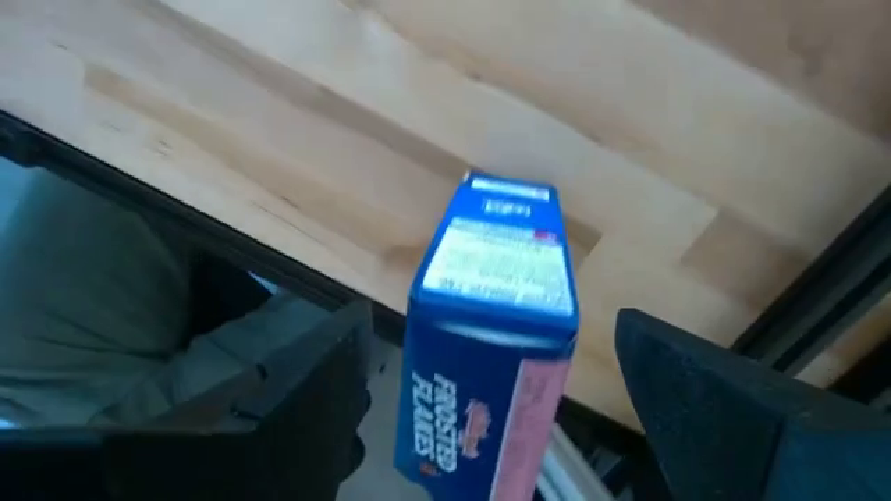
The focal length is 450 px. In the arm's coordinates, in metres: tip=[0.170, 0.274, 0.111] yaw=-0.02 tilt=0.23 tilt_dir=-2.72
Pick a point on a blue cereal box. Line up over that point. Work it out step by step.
Blue cereal box: pixel (496, 306)
Spot straight below the gripper: (496, 327)
Gap right in the picture ≈ 0.000 m
Gap up in the picture ≈ 0.006 m
Picture right, in the arm's axes = (cos(yaw), sin(yaw)) = (cos(-0.02), sin(-0.02)) = (1.000, -0.020)
Picture up, in the arm's axes = (-sin(yaw), cos(yaw)) = (0.020, 1.000)
Move = gap right * picture right + gap up * picture up = 0.000 * (1.000, -0.020) + 0.006 * (0.020, 1.000) = (0.000, 0.006) m
Target = tip + move = (0.170, 0.274) + (0.000, 0.006) = (0.170, 0.280) m
Length of the move = sqrt(0.000^2 + 0.006^2) = 0.006 m
Lined up before moving (within 0.02 m)? 0.006 < 0.02, so yes
